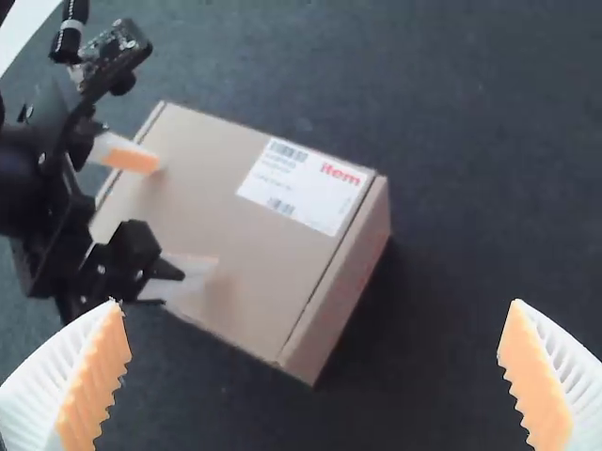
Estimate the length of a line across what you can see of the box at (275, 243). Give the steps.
Real size: about 16.6 cm
Edges: (147, 177), (362, 288)
Size in the image = sqrt((362 - 147)^2 + (288 - 177)^2) = 242 px
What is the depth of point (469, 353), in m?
0.335
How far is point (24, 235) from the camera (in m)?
0.232
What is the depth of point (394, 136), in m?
0.416
